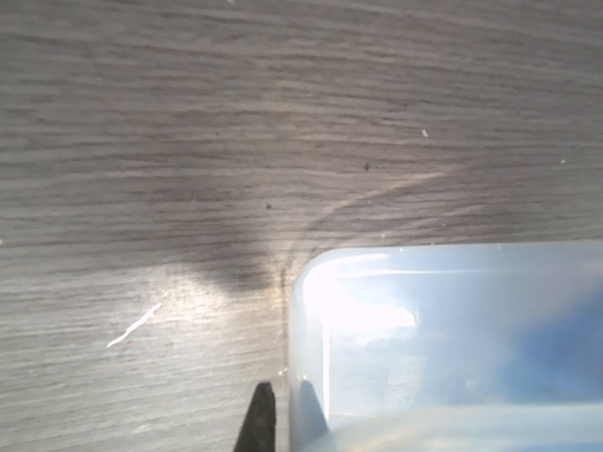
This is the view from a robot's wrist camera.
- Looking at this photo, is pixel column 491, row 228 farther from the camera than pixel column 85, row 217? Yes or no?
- yes
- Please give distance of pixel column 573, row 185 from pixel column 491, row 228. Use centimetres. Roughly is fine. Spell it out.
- four centimetres
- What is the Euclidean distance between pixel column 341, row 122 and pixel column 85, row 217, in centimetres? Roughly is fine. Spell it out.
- eight centimetres
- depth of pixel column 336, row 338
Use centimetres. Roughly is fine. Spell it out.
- thirteen centimetres
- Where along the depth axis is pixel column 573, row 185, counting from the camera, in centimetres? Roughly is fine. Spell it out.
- thirteen centimetres
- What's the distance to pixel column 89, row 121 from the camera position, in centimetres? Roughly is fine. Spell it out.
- seven centimetres
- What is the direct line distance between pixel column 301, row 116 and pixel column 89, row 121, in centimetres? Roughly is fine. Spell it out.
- five centimetres
